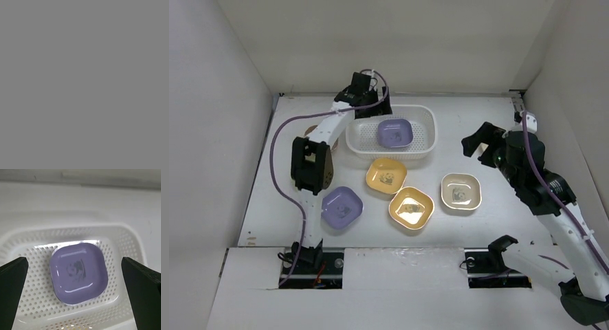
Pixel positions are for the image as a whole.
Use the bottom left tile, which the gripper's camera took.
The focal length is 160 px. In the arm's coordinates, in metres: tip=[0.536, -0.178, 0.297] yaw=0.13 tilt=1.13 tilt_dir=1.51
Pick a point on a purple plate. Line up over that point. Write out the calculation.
Purple plate: pixel (79, 273)
Going straight down, the gripper lands at: (37, 270)
Gap right in the image ≈ 0.106 m
Gap up in the image ≈ -0.008 m
Image right, in the arm's axes = (cos(yaw), sin(yaw)) = (cos(0.13), sin(0.13)) = (0.992, 0.130)
Image up, in the arm's axes = (-sin(yaw), cos(yaw)) = (-0.130, 0.992)
Move = gap right × image right + gap up × image up = 0.106 × (0.992, 0.130) + (-0.008) × (-0.130, 0.992) = (0.106, 0.006) m
Target = tip + move = (0.536, -0.178) + (0.106, 0.006) = (0.642, -0.172) m
Length of the move = √(0.106² + 0.006²) = 0.106 m
Lined up before the move (within 0.02 m)? 0.106 ≥ 0.02, so no
